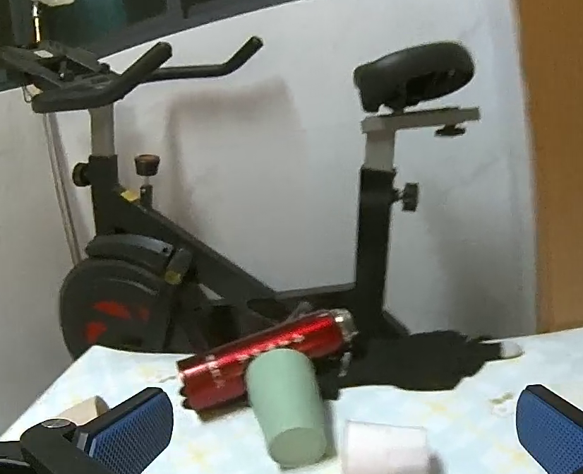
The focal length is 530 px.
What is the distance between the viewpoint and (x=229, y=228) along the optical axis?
1.313 m

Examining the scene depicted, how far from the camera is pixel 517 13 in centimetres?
45.8

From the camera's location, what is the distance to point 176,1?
125.9 cm

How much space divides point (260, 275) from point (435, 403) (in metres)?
0.881

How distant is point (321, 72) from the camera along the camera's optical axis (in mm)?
1122

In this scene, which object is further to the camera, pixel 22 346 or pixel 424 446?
pixel 22 346

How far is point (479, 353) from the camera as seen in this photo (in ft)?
1.725

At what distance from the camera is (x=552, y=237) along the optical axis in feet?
1.728

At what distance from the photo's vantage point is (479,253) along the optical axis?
1.160m

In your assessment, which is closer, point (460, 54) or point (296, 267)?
point (460, 54)

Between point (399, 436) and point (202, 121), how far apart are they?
1.014m

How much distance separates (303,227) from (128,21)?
0.759m

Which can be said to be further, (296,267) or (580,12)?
(296,267)

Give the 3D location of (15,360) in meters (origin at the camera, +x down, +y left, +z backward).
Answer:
(0.291, 0.690, -1.150)

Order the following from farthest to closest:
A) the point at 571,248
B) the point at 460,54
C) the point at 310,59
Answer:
1. the point at 310,59
2. the point at 460,54
3. the point at 571,248

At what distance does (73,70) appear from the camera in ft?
3.382

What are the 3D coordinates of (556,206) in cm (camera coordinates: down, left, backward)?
(-3.5, -28.2, -51.3)

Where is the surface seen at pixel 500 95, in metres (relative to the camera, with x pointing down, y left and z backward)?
(-0.307, -0.436, -1.025)

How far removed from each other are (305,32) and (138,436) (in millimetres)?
1109

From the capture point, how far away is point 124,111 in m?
1.289

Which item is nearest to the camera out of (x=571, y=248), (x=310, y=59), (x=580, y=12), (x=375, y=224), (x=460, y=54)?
(x=580, y=12)

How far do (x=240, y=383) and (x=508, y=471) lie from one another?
0.917ft

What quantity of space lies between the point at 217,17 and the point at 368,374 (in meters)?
0.980
